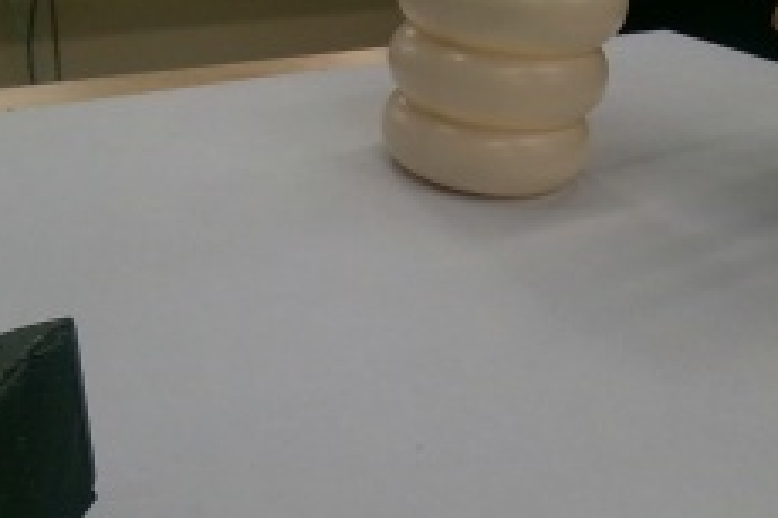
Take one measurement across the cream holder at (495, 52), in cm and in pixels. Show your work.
Real span ≈ 9.6 cm
Edges: (390, 49), (603, 88)
Span in the image = √((603 - 390)² + (88 - 49)²) = 217 px
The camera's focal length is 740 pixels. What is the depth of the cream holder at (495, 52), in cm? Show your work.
Distance from the camera = focal length × real span / span in the image = 740 × 9.6 / 217 = 32.7 cm
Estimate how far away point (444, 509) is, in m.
0.184
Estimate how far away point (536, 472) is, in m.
0.197
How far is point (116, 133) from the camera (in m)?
0.369
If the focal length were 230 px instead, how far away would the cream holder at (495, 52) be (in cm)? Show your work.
Distance from the camera = focal length × real span / span in the image = 230 × 9.6 / 217 = 10.2 cm
